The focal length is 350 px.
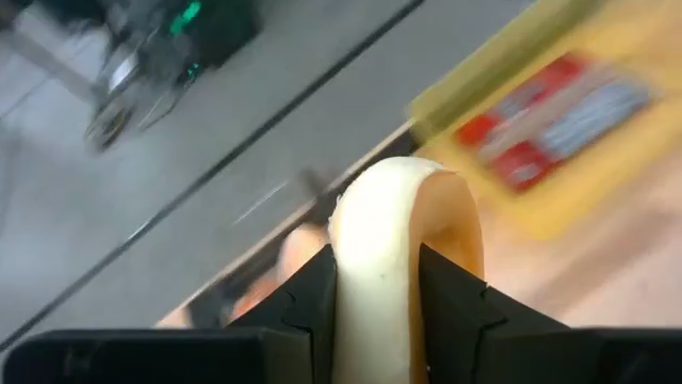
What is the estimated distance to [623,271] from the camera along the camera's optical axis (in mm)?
287

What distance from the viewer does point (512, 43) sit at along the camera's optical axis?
38.9cm

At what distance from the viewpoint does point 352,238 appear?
86mm

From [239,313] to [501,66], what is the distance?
423 mm

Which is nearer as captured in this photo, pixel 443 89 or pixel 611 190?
pixel 611 190

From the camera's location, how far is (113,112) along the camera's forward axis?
257.7cm

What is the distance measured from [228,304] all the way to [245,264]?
5.1cm

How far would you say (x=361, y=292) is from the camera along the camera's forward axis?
0.261 ft

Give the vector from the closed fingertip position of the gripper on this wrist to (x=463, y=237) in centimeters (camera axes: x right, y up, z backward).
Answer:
(3.4, 0.4, -1.6)

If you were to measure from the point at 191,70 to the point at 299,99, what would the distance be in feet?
3.28

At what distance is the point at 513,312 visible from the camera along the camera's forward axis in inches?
2.46

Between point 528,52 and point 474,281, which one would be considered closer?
point 474,281

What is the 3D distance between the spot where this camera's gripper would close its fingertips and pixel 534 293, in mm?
262

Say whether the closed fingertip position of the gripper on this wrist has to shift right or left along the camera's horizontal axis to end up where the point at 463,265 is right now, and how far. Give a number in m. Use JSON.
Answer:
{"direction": "right", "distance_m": 0.035}

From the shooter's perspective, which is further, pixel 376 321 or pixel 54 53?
pixel 54 53

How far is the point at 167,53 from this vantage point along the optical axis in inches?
92.05

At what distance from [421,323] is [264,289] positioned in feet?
1.18

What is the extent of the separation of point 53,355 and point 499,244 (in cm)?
35.4

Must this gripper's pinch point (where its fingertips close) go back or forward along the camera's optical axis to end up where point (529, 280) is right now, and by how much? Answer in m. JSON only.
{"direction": "forward", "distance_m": 0.202}

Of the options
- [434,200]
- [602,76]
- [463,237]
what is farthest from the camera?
[602,76]

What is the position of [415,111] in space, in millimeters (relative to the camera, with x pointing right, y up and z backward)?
(80, 93, -386)

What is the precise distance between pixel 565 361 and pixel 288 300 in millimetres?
46

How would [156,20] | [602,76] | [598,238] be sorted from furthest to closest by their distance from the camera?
[156,20]
[602,76]
[598,238]

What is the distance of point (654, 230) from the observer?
0.960 feet

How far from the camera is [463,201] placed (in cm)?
12.1

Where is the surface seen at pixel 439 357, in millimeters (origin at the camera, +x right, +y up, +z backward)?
(21, -36, -76)

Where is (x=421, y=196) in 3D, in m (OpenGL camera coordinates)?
(0.021, 0.000, -0.094)
